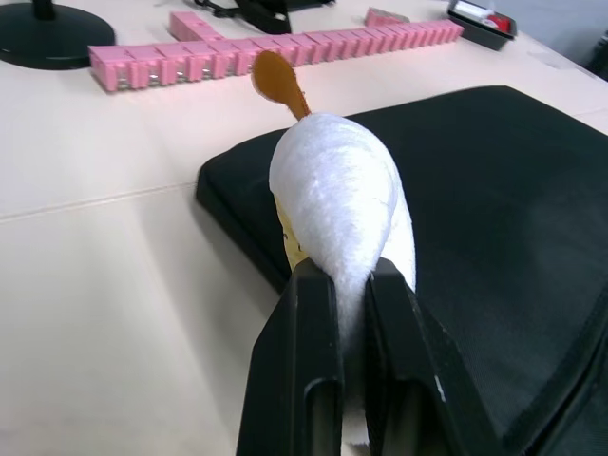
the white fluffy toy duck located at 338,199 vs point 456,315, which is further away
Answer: point 456,315
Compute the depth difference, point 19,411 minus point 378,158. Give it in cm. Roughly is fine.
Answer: 4
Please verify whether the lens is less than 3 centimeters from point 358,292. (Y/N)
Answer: N
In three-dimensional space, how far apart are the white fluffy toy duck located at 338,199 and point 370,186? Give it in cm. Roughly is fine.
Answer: 1
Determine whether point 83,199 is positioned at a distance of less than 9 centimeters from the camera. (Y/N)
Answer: N
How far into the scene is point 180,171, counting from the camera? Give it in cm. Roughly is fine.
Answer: 25
